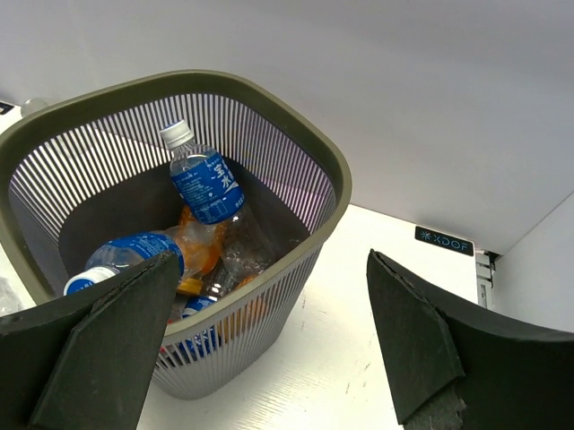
Since the blue label seen at (208, 187) won't move, the small black label seen at (439, 239) must go to the left in the image to meet it.
In the image, the small black label seen at (439, 239) is, relative to the small dark sticker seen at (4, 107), on the right.
Against the small black label seen at (439, 239), in depth from the camera, the blue label seen at (208, 187) is closer.
